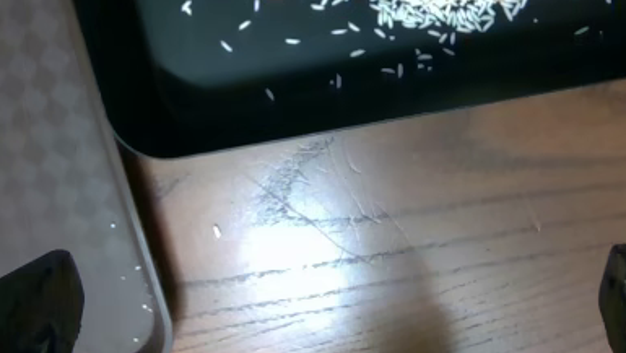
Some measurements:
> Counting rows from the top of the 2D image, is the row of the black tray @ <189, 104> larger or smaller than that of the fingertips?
Smaller.
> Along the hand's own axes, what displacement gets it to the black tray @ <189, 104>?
72 mm left, 40 mm down, 167 mm forward.
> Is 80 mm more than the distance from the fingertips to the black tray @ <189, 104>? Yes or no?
No.
